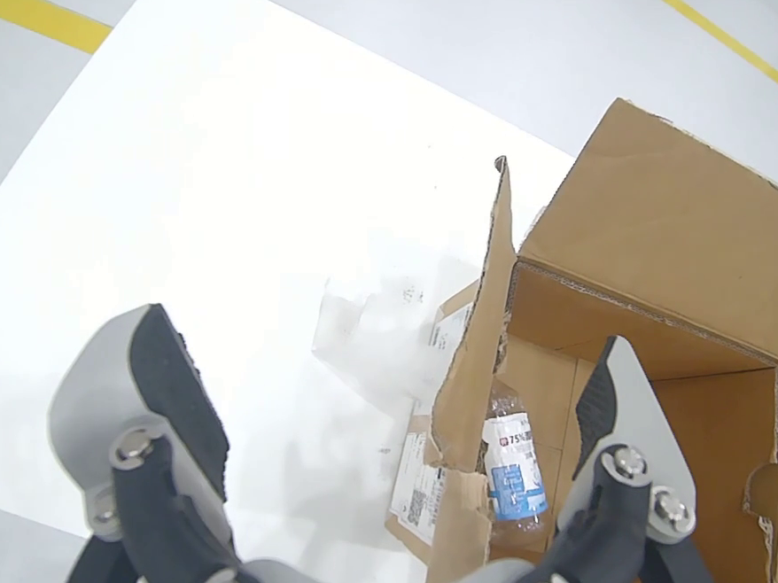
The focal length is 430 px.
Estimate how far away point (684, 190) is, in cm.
28.3
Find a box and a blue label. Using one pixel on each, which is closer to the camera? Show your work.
Box: pixel (659, 242), depth ≈ 30.8 cm
Blue label: pixel (514, 501), depth ≈ 37.9 cm
Depths: 30.8 < 37.9
Closer to the camera: box
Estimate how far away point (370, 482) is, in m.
0.414
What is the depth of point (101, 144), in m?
0.407
